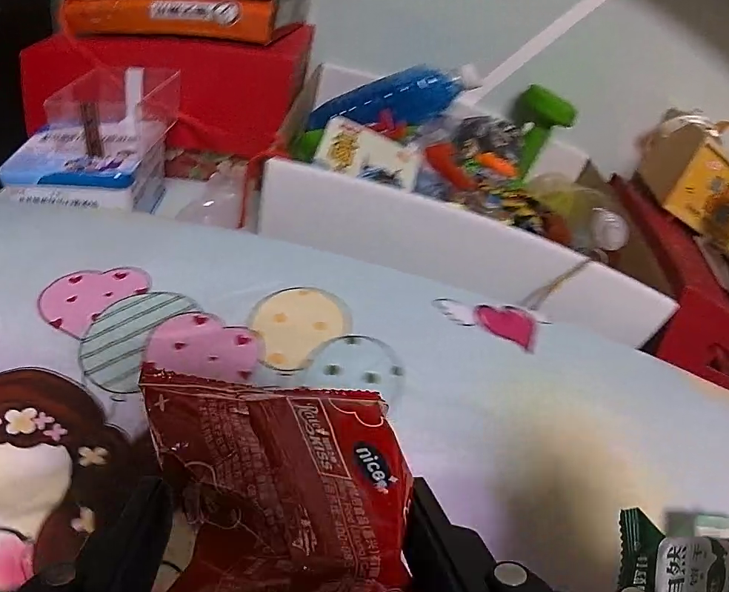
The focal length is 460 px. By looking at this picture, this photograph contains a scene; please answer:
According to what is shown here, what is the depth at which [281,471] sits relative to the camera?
3.52 inches

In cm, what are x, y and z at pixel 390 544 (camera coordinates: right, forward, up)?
(0.7, 8.2, -4.9)

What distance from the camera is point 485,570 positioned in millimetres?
70

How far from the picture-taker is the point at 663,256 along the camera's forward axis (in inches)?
18.54

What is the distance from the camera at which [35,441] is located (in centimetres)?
16.9

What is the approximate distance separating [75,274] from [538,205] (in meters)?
0.503

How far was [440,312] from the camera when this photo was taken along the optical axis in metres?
0.319

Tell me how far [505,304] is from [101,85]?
0.435 metres

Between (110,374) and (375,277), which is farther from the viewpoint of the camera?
(375,277)

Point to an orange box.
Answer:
(177, 12)

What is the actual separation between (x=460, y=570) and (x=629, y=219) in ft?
1.835

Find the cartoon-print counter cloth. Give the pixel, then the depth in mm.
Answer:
[540,453], 260 mm

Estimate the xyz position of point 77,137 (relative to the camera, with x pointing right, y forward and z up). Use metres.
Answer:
(-0.255, 0.346, 0.161)

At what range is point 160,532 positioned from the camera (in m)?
0.077

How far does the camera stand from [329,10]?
522 millimetres

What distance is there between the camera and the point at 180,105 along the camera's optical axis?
1.343 feet

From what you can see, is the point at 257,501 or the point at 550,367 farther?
the point at 550,367

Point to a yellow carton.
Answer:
(708, 178)

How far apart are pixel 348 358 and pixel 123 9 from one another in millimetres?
415

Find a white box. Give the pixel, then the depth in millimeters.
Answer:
[430,230], 362 millimeters

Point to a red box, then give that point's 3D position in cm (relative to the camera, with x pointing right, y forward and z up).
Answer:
[207,76], at (-14.2, 39.3, 22.2)

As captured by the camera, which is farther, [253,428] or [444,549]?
[253,428]

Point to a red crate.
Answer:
(718, 321)
